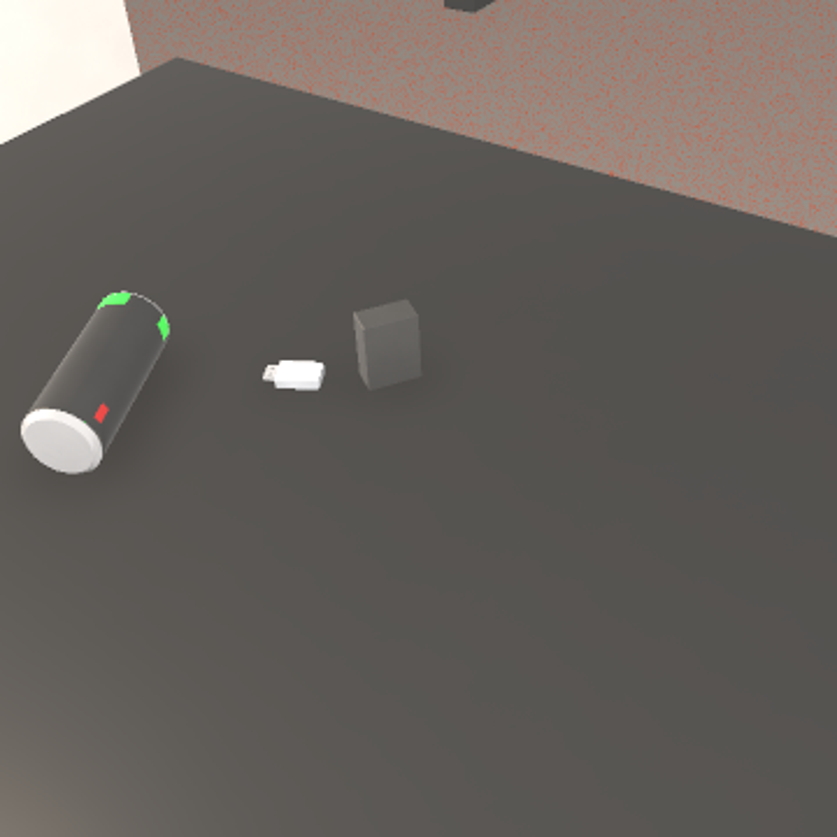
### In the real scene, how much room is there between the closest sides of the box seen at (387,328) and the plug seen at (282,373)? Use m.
0.025

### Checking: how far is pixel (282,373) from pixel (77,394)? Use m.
0.140

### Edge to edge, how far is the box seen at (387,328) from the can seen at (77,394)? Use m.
0.137

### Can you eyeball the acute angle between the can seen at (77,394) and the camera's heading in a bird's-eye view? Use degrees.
12

